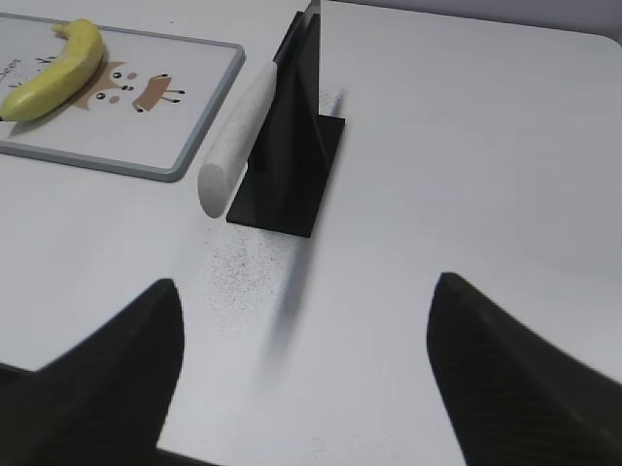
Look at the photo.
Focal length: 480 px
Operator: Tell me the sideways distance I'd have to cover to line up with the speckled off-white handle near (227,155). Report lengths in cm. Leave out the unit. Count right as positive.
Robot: -4.2
